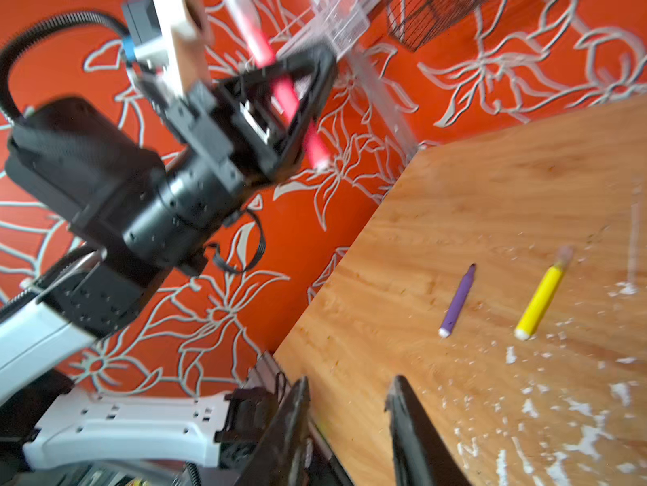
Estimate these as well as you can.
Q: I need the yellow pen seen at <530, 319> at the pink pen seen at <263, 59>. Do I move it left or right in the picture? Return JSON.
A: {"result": "left"}
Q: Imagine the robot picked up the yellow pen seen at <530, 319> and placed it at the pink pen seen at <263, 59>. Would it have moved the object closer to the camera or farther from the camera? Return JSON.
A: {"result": "closer"}
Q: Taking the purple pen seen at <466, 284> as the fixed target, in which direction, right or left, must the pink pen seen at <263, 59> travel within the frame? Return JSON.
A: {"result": "right"}
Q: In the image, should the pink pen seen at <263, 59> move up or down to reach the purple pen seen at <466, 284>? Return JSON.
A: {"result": "down"}
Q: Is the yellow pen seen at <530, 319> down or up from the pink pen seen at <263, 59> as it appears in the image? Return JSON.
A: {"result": "down"}
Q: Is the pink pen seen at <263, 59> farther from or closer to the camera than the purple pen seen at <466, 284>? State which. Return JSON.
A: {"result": "closer"}
